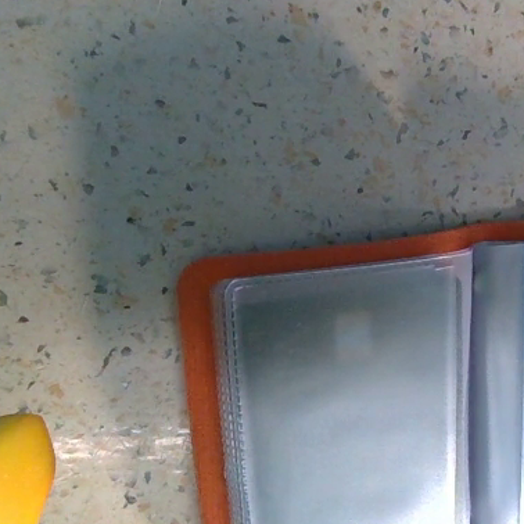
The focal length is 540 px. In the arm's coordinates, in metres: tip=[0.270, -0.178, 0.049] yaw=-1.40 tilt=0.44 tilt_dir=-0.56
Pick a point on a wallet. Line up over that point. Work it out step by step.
Wallet: pixel (399, 397)
Spot straight below the gripper: (277, 383)
Gap right in the picture ≈ 0.029 m
Gap up in the picture ≈ -0.007 m
Picture right, in the arm's axes = (cos(yaw), sin(yaw)) = (cos(-1.40), sin(-1.40)) = (0.170, -0.985)
Picture up, in the arm's axes = (-sin(yaw), cos(yaw)) = (0.985, 0.170)
Move = gap right · picture right + gap up · picture up = 0.029 · (0.170, -0.985) + (-0.007) · (0.985, 0.170) = (-0.002, -0.030) m
New position = tip + move = (0.270, -0.178) + (-0.002, -0.030) = (0.268, -0.208) m
Distance to move = √((-0.002)² + (-0.030)²) = 0.030 m
Lined up before moving (within 0.02 m)? 0.030 ≥ 0.02, so no
